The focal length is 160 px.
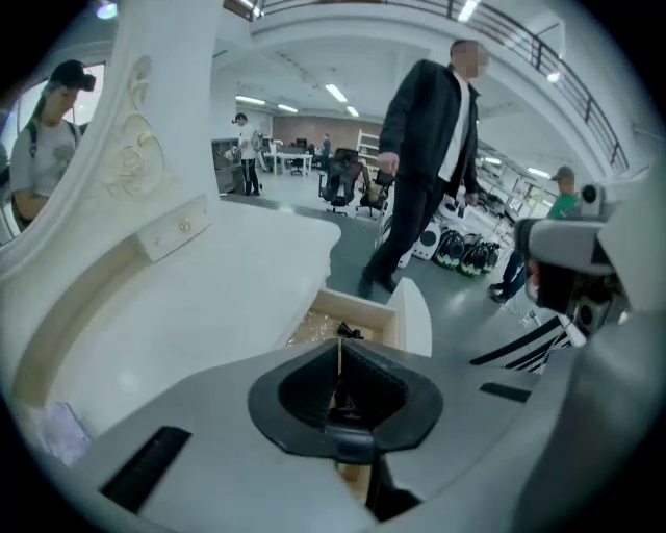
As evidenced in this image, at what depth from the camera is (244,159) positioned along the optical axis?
8.842 ft

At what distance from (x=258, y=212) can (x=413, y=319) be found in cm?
44.4

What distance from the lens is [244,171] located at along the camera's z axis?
2.839 metres

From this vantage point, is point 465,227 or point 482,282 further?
point 465,227

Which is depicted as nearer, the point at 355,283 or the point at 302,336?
the point at 302,336

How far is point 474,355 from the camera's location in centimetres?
94.5

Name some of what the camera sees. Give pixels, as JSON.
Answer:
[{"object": "dark suit", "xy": [427, 157]}]

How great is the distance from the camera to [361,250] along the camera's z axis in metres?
1.900

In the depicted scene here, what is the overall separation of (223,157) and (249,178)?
0.715 m

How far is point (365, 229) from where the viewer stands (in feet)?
7.739

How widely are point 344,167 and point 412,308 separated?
7.190 ft

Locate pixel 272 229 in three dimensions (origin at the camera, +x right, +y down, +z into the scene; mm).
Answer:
(-152, -80, 339)

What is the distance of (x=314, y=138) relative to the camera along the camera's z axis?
4.142 metres

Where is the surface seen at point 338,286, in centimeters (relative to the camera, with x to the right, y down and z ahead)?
(0.1, 20.3, 140.7)

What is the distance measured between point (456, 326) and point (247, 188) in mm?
4289

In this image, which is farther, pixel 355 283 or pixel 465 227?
pixel 465 227

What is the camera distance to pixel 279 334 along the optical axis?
0.593 ft

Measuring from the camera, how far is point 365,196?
269.3 cm
